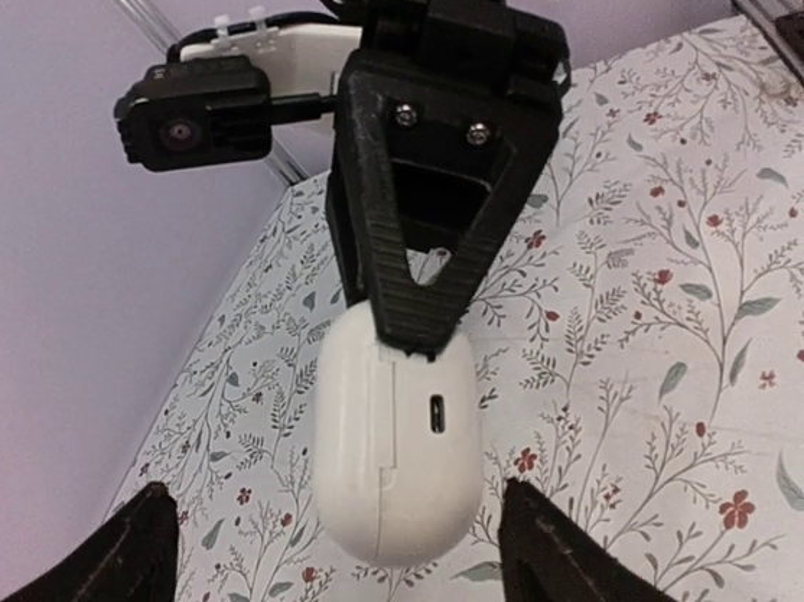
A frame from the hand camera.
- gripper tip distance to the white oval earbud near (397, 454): 17 millimeters
